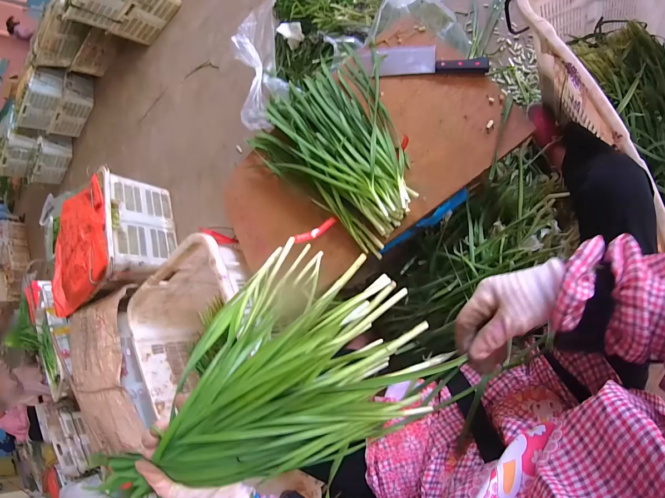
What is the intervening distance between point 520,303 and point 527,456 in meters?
0.151

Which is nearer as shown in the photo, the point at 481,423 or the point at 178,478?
the point at 178,478

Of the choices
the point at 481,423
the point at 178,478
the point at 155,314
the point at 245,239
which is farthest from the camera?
the point at 155,314

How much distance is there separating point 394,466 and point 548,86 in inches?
30.61

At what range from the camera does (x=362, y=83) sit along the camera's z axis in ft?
2.038

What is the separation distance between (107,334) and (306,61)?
43.05 inches

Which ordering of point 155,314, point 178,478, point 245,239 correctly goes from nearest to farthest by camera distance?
point 178,478 < point 245,239 < point 155,314

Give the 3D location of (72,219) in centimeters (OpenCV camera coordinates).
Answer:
(-111.5, -14.8, 116.3)

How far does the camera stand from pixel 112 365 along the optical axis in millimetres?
968

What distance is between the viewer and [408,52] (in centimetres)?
58.2

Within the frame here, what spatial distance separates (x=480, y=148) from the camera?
0.510m

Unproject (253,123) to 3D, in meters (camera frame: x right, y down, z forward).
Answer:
(-0.199, -0.327, 0.827)

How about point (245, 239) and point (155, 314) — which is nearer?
point (245, 239)

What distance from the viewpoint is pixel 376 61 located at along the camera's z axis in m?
0.606

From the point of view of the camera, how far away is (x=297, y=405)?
308mm

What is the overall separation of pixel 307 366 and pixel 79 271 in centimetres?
127.2

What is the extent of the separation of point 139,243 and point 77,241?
12.36 inches

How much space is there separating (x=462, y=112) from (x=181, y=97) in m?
1.458

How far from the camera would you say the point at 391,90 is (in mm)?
596

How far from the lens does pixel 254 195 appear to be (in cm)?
74.8

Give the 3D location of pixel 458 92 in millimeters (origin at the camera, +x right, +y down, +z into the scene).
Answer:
(225, -275, 530)

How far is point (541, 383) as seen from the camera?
0.357m
